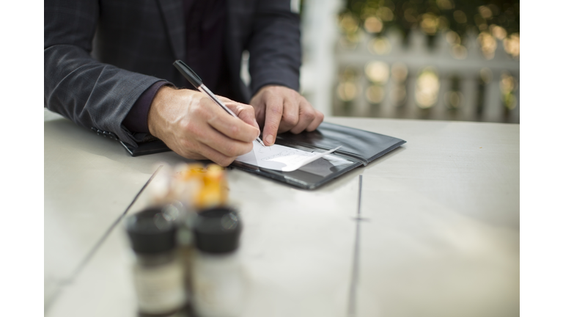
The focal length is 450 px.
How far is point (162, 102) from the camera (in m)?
0.50
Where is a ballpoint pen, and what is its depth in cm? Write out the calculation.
Position in the image: (203, 88)
Endpoints: (174, 62), (265, 145)
Apparent size = sqrt((265 - 174)^2 + (145 - 62)^2) = 123 px
Actual size: about 14.0 cm
Distance = focal length * actual size / apparent size = 450 * 14.0 / 123 = 51.2 cm
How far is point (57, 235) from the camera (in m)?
0.35
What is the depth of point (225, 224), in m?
0.29
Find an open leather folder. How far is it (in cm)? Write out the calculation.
Position in the image: (313, 142)
Endpoints: (133, 155), (403, 142)
Apparent size = sqrt((403 - 133)^2 + (155 - 142)^2) = 270 px
Actual size: about 31.9 cm
Distance = focal length * actual size / apparent size = 450 * 31.9 / 270 = 53.2 cm
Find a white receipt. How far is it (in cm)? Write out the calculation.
Position in the image: (280, 157)
Endpoints: (237, 158), (339, 147)
Apparent size = sqrt((339 - 237)^2 + (158 - 147)^2) = 103 px
Actual size: about 11.4 cm
Distance = focal length * actual size / apparent size = 450 * 11.4 / 103 = 49.8 cm
